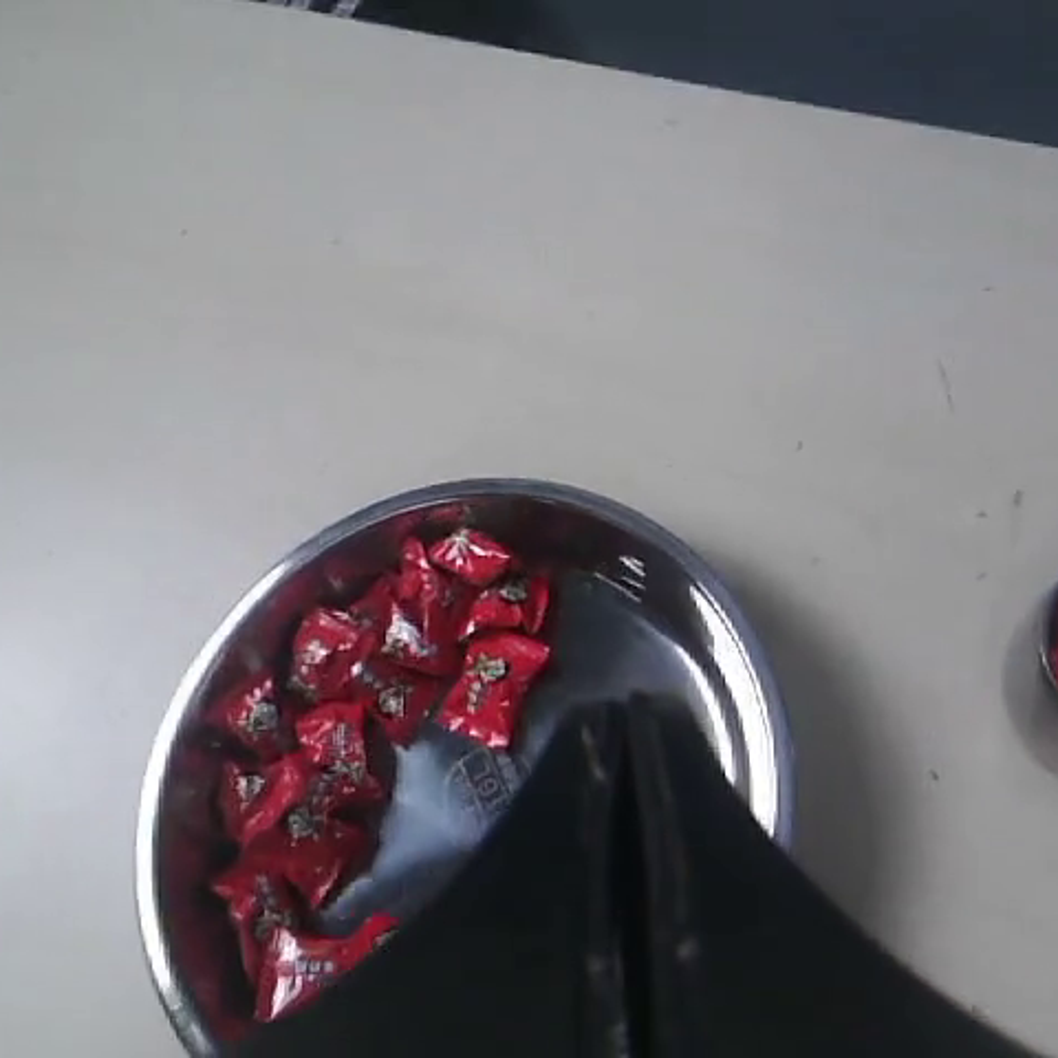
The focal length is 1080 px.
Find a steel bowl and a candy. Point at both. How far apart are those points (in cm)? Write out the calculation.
Steel bowl: at (644, 618), depth ≈ 43.6 cm
Candy: at (501, 662), depth ≈ 42.3 cm
Difference in the image plane ≈ 5.8 cm
Depth difference = 43.6 - 42.3 = 1.3 cm
Straight-line distance = √(difference in the image plane² + depth difference²) = √(5.8² + 1.3²) = 5.9 cm
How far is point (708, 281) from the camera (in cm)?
51.2
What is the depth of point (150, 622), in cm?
47.9
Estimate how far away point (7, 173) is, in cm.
63.2
